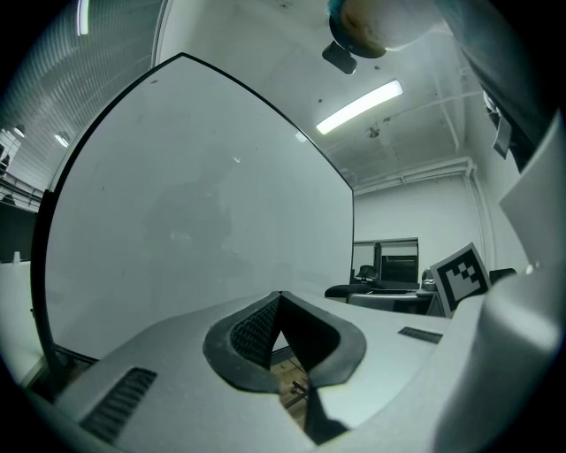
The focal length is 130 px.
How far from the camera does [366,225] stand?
2404 mm

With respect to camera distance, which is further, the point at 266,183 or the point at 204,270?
the point at 266,183

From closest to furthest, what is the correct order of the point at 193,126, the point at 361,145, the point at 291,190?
1. the point at 193,126
2. the point at 291,190
3. the point at 361,145

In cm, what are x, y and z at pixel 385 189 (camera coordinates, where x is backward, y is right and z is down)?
(-220.0, 202.2, -71.8)

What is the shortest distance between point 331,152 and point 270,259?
2.54 meters

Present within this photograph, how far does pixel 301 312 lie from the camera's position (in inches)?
3.05

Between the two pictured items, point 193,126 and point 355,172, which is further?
point 355,172

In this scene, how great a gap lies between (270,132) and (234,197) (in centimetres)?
26.4

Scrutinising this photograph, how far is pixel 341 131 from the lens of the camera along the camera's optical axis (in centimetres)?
177.0

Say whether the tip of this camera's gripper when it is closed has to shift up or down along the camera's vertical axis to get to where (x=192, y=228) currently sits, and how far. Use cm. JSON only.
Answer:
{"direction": "up", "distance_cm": 4.9}

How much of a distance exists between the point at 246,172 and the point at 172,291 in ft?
1.00

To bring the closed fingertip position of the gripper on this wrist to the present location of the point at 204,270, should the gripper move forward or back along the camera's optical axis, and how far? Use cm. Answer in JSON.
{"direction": "forward", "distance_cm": 12.2}

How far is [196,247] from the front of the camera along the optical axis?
22.7 centimetres

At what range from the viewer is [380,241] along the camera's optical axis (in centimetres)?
215.9

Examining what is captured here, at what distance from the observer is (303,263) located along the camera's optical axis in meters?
0.43

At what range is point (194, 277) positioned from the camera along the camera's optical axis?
217mm

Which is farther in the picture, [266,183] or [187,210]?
[266,183]

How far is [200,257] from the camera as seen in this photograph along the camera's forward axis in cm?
23.0

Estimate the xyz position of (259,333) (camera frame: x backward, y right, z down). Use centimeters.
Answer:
(-7.4, -1.5, 7.1)

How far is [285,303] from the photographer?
0.09 meters

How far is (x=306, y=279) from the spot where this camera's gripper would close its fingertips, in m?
0.35

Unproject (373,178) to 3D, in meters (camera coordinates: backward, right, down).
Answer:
(-2.212, 1.769, -0.931)

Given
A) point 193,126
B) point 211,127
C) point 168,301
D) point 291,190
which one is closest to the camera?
point 168,301

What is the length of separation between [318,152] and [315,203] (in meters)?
0.28

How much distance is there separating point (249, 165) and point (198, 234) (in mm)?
209

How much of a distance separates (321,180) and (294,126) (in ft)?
0.83

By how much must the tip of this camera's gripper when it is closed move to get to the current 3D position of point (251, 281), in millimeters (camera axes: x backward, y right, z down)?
(-186, -80, 77)
